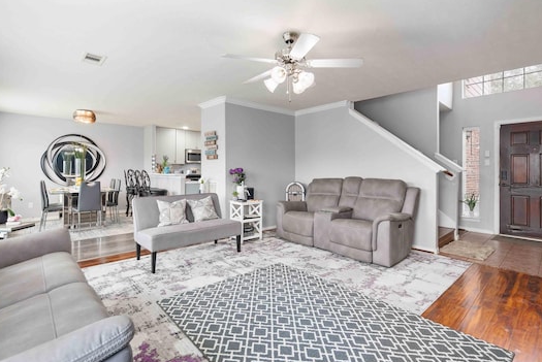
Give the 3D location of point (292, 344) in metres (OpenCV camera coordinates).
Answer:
(0.14, 1.11, 1.98)

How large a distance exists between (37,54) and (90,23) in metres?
1.17

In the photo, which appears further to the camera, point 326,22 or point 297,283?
point 297,283

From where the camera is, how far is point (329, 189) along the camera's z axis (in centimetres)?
495

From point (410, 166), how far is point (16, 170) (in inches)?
327

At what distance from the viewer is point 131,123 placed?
25.2 ft

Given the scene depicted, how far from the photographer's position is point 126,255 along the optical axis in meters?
3.93

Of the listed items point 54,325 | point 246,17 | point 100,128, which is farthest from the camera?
point 100,128

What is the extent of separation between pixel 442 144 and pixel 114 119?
301 inches

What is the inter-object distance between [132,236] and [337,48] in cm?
441

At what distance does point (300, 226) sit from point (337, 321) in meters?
2.21

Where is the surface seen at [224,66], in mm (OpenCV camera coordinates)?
(-570, -1400, 3438)

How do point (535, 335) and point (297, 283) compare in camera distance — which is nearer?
point (535, 335)

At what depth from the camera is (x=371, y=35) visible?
267 cm

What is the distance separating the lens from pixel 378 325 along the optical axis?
2.24 meters

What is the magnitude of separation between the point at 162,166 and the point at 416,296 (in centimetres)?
709

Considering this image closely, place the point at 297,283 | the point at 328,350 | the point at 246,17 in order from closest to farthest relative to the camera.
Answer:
the point at 328,350 < the point at 246,17 < the point at 297,283

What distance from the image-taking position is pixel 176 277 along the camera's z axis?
312 centimetres

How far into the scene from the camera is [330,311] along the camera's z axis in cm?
243

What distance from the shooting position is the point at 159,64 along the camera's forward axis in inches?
133

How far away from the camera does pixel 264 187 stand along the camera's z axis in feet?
18.4

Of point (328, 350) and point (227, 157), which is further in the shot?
point (227, 157)

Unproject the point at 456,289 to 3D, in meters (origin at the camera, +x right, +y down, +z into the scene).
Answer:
(1.86, 1.08, 2.94)
